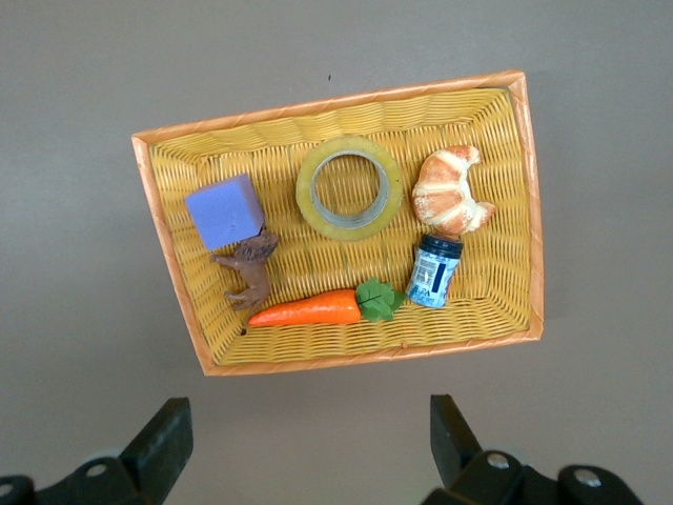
If you number the objects in this photo along a horizontal line so that the tape gets a larger number than the purple cube at column 225, row 209, do you start counting from the right or left?
Answer:
Left
Suppose the tape leans over sideways onto the purple cube at column 225, row 209. Which side of the tape should be propped, right or left, camera's view?
Answer:
Left
